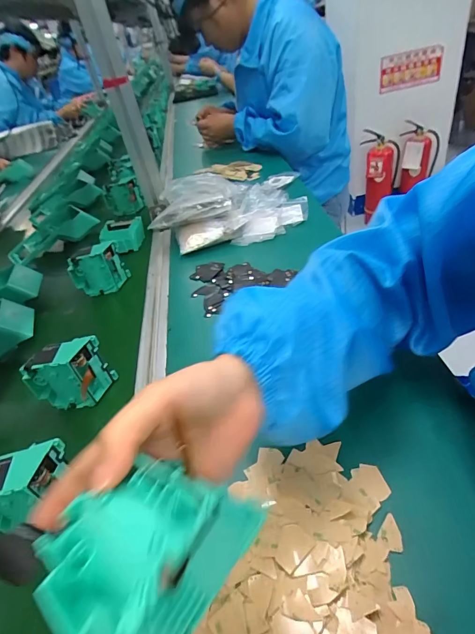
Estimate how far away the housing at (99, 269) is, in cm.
60.0
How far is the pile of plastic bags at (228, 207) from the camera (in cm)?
67.3
